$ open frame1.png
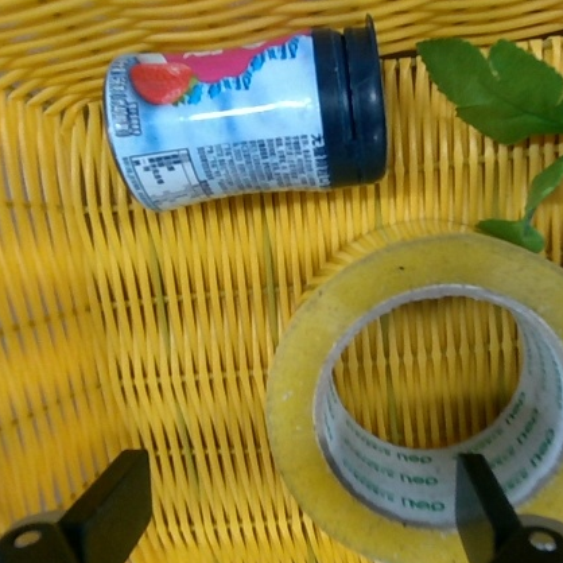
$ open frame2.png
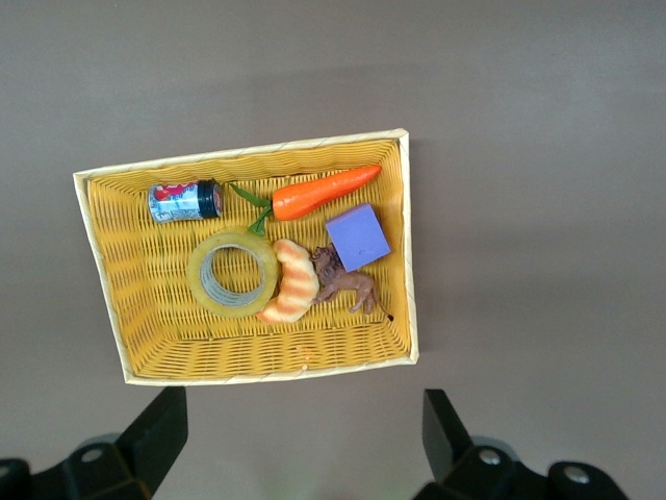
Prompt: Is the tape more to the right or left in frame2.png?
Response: left

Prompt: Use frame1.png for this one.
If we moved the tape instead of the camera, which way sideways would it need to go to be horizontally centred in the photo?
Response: left

